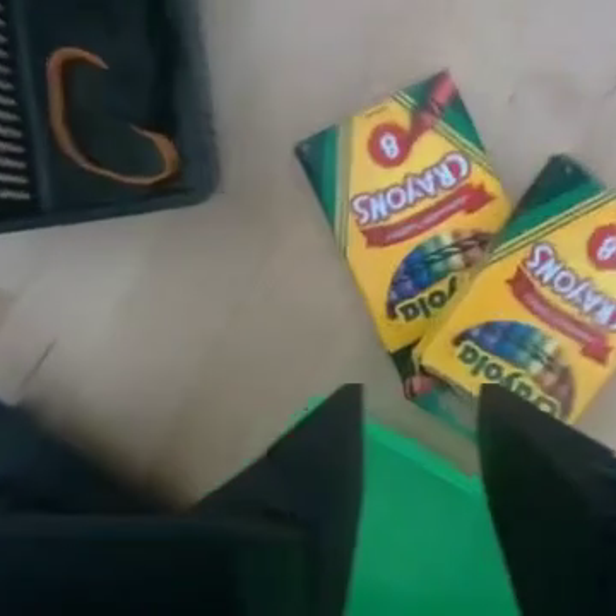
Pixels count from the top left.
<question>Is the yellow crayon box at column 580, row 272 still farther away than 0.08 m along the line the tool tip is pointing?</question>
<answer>yes</answer>
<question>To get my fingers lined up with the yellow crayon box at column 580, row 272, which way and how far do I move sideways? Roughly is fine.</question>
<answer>right by 7 cm</answer>
